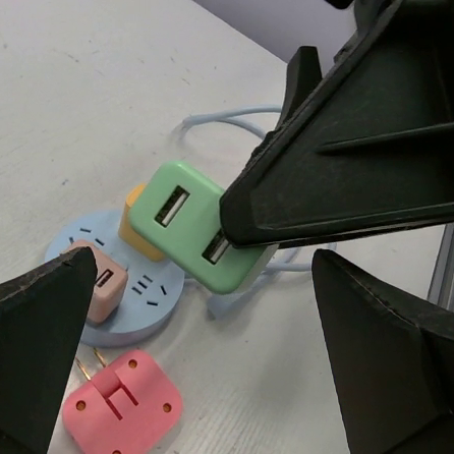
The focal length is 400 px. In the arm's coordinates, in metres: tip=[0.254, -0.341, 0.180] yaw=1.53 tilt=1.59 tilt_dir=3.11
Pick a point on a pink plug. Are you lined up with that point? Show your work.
Pink plug: pixel (129, 403)
Going straight down, the gripper lands at: (202, 258)
Offset right in the image ≈ 0.004 m
Offset up in the image ≈ -0.013 m
Image right, in the arm's axes = (cos(yaw), sin(yaw)) = (cos(1.53), sin(1.53)) = (0.041, 0.999)
Image up, in the arm's axes = (-sin(yaw), cos(yaw)) = (-0.999, 0.041)
Move = offset right * image right + offset up * image up = 0.004 * (0.041, 0.999) + (-0.013) * (-0.999, 0.041) = (0.013, 0.003) m
Goal = tip + move = (0.254, -0.341) + (0.013, 0.003) = (0.267, -0.338) m
Distance to move = sqrt(0.013^2 + 0.003^2) = 0.013 m
Lined up (within 0.02 m)? 0.013 < 0.02, so yes
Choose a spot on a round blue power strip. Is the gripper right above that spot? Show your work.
Round blue power strip: pixel (155, 283)
Going straight down, the gripper lands at: (202, 258)
Offset right in the image ≈ 0.007 m, after correcting for the viewing angle (in raw pixels, the point is left of the landing spot)
Offset up in the image ≈ 0.065 m, after correcting for the viewing angle (in raw pixels, the point is below the landing spot)
Image right, in the arm's axes = (cos(yaw), sin(yaw)) = (cos(1.53), sin(1.53)) = (0.041, 0.999)
Image up, in the arm's axes = (-sin(yaw), cos(yaw)) = (-0.999, 0.041)
Move = offset right * image right + offset up * image up = 0.007 * (0.041, 0.999) + 0.065 * (-0.999, 0.041) = (-0.065, 0.010) m
Goal = tip + move = (0.254, -0.341) + (-0.065, 0.010) = (0.189, -0.331) m
Distance to move = sqrt((-0.065)^2 + 0.010^2) = 0.066 m
Lined up (within 0.02 m)? 0.066 >= 0.02, so no
